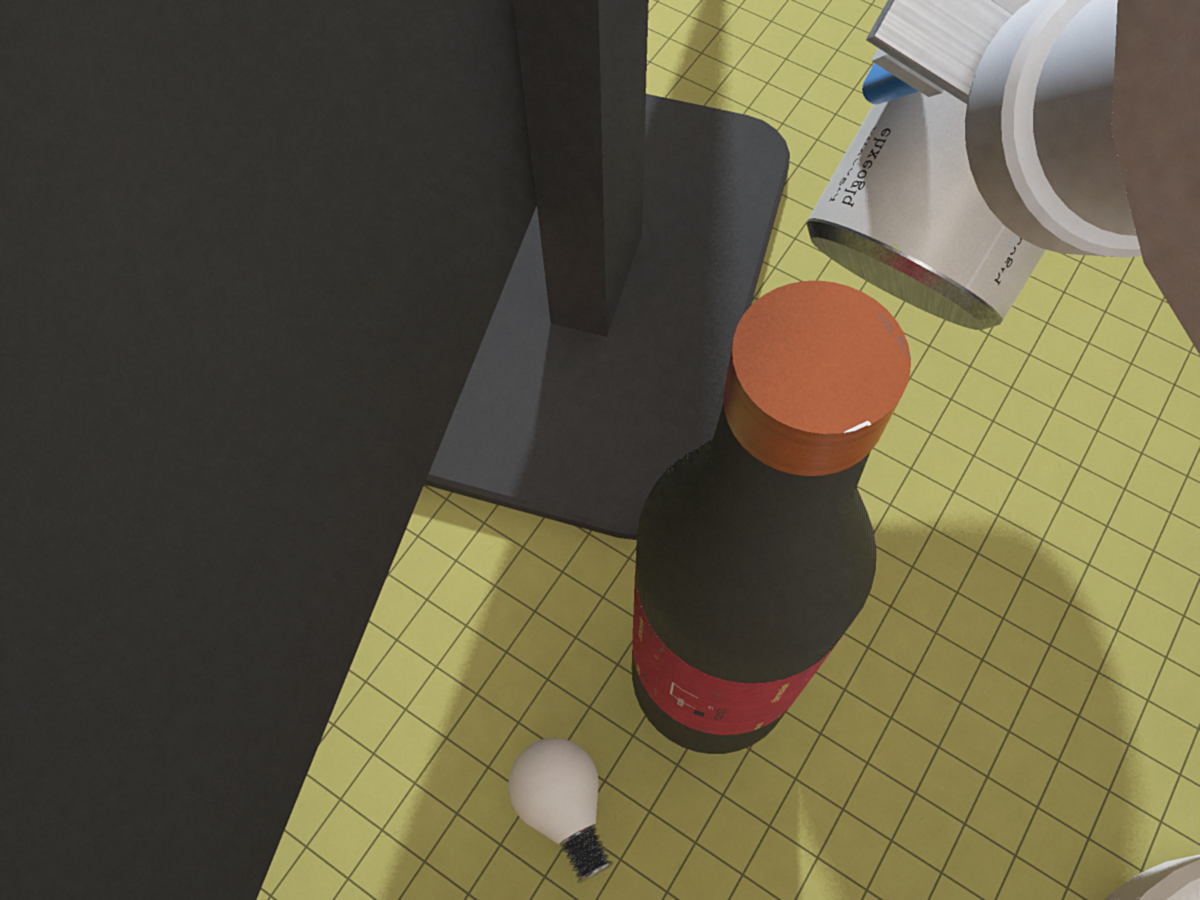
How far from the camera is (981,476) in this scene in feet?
1.36

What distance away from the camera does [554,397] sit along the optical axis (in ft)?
1.38

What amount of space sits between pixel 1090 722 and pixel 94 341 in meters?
0.35

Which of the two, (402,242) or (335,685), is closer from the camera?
(402,242)

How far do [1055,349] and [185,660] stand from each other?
373 mm

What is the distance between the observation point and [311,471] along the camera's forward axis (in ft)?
0.78

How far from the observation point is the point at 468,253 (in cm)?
31.0

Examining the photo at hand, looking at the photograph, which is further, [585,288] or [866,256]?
[585,288]

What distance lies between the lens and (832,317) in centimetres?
17.6

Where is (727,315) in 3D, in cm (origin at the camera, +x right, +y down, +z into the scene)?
(5.4, -5.7, 43.7)

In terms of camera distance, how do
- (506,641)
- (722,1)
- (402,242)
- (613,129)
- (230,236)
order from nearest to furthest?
1. (230,236)
2. (402,242)
3. (613,129)
4. (506,641)
5. (722,1)

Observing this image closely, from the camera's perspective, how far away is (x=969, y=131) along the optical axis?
0.900 ft

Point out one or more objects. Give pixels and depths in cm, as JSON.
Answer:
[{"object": "monitor", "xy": [312, 369], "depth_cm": 22.5}]

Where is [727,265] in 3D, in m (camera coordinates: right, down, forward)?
(0.056, -0.081, 0.448)

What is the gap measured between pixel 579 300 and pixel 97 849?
10.86 inches

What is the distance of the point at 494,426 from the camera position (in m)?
0.42

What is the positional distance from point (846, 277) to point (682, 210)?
0.08 m

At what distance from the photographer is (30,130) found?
0.13m
